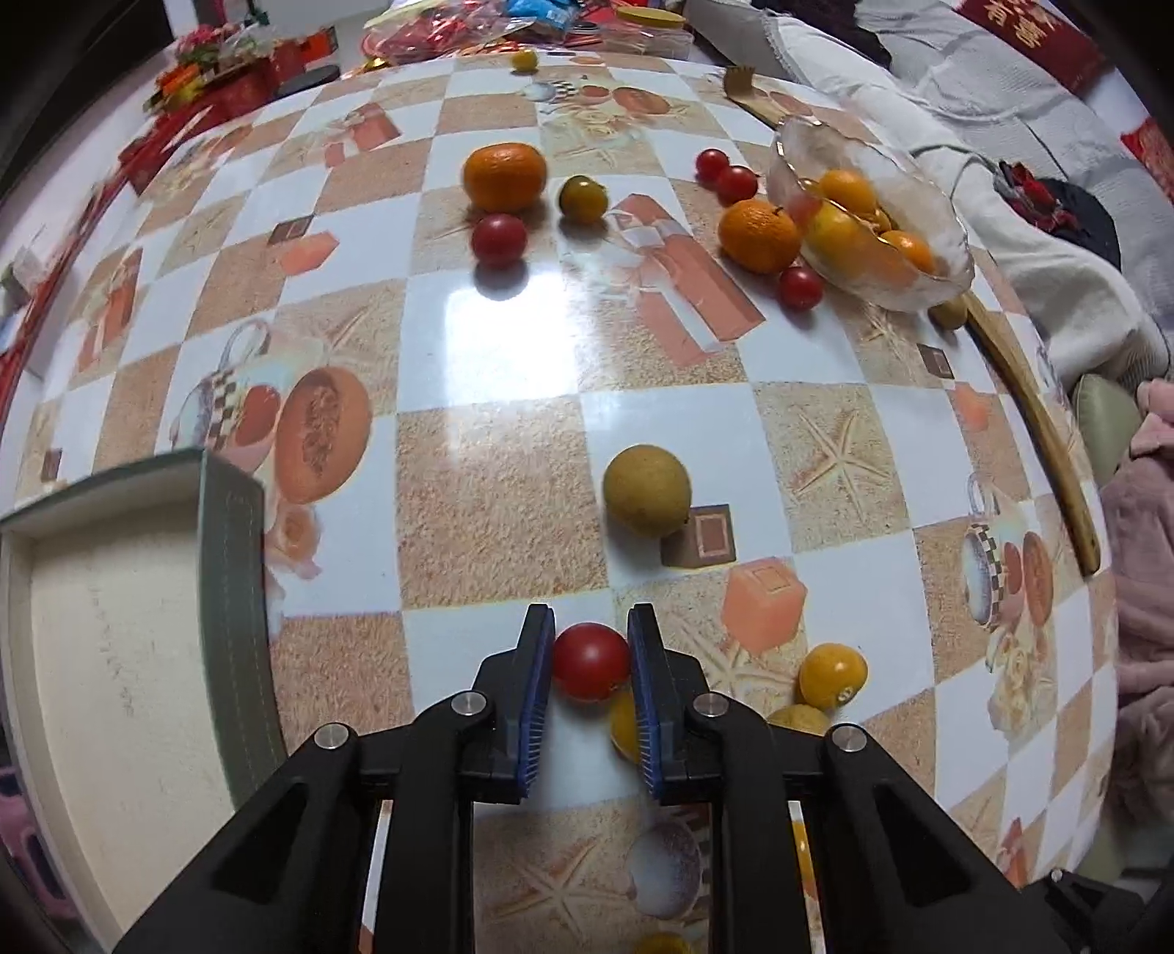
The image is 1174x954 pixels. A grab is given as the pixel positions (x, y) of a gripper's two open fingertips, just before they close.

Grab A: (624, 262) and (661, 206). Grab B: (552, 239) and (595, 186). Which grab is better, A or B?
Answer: B

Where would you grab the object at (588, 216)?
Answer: [[569, 246], [611, 189]]

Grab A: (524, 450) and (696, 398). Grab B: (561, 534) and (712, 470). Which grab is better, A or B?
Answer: B

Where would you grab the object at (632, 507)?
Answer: [[576, 454], [706, 547]]

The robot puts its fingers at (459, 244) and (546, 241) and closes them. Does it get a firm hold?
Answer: Yes

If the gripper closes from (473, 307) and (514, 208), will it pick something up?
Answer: No

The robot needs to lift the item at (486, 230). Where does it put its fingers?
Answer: [[453, 243], [553, 263]]

